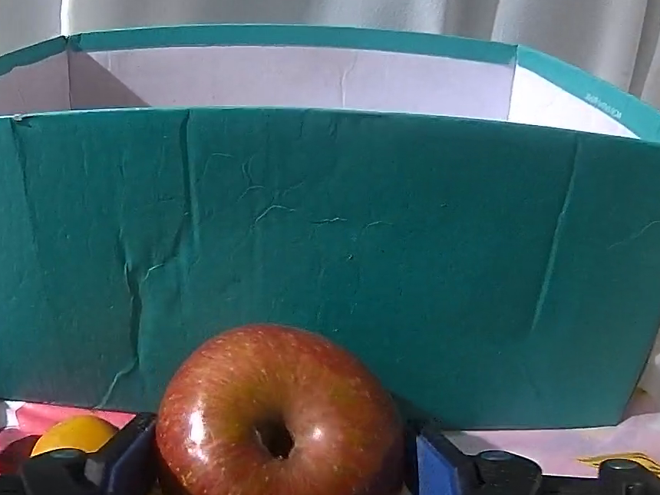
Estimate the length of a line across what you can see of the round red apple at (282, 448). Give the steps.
Actual size ~ 5.0 cm
Edges: (159, 458), (403, 440)
Size in the image = sqrt((403 - 159)**2 + (458 - 440)**2) = 245 px
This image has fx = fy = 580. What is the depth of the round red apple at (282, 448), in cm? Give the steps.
Distance from the camera = focal length * actual size / size in the image = 580 * 5.0 / 245 = 11.8 cm
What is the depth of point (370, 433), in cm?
11.1
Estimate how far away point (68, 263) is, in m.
0.163
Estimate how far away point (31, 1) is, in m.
0.392
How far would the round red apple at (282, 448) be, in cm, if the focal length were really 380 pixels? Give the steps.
Distance from the camera = focal length * actual size / size in the image = 380 * 5.0 / 245 = 7.8 cm
